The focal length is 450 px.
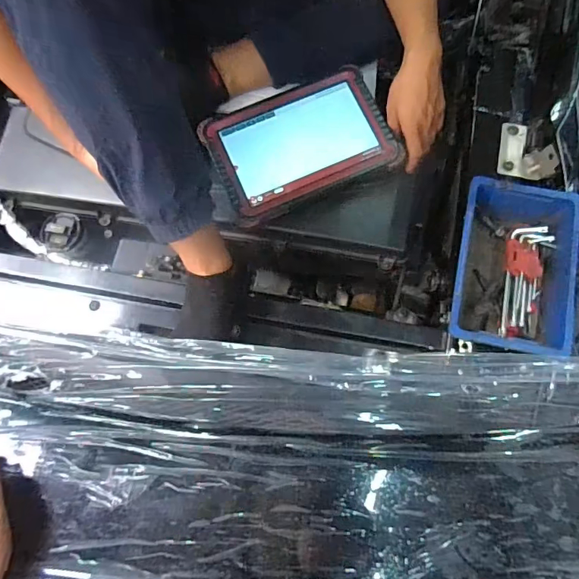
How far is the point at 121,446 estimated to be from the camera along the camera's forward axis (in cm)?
48.7

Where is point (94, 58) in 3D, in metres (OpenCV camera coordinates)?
(-0.177, -0.212, 0.419)

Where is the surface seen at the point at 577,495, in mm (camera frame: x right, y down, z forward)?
(291, 208, 441)

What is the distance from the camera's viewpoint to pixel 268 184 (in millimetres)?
672

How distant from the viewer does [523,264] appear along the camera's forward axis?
0.592 meters

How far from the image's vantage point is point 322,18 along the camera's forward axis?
0.771 meters

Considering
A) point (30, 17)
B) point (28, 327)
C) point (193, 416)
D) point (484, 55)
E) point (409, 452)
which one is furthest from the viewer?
point (484, 55)

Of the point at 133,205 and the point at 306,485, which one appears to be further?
the point at 133,205

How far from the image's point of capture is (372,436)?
1.587ft

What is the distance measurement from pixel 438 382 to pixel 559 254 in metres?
0.262

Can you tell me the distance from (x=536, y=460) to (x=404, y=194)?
40.8 centimetres

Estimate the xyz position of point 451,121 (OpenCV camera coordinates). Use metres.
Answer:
(0.303, -0.312, 0.802)

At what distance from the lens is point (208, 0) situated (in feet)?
2.227

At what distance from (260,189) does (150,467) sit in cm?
39.4

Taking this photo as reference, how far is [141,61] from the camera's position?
452 mm

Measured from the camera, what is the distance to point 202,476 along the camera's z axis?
471 millimetres

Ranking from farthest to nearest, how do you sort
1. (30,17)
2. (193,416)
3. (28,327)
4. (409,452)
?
1. (28,327)
2. (193,416)
3. (409,452)
4. (30,17)

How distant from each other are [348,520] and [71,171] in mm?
705

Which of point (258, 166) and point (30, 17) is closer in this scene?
point (30, 17)

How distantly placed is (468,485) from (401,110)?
0.498 m

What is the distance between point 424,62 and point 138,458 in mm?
607

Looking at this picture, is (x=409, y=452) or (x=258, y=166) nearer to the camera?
(x=409, y=452)

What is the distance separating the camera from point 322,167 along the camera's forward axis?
2.207ft
